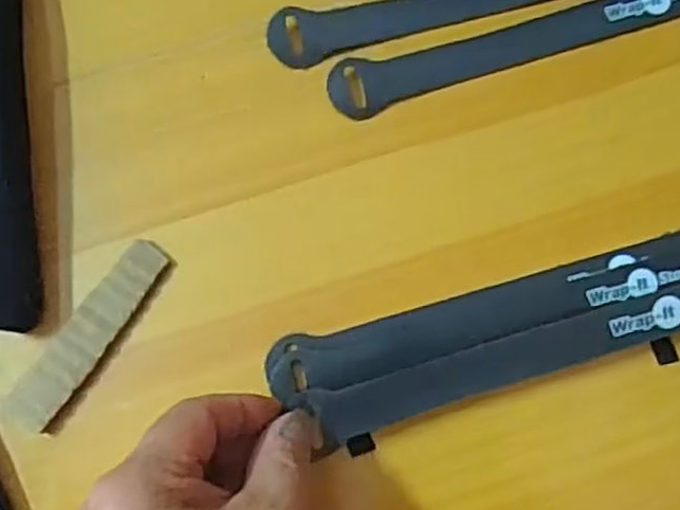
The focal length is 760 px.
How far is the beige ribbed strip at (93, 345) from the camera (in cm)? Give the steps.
Opposite edges: (159, 245), (16, 425)
Physical span ≈ 9.6 cm
Span in the image = √((159 - 16)² + (425 - 245)²) = 230 px
Depth = focal length × physical span / span in the image = 760 × 9.6 / 230 = 31.7 cm
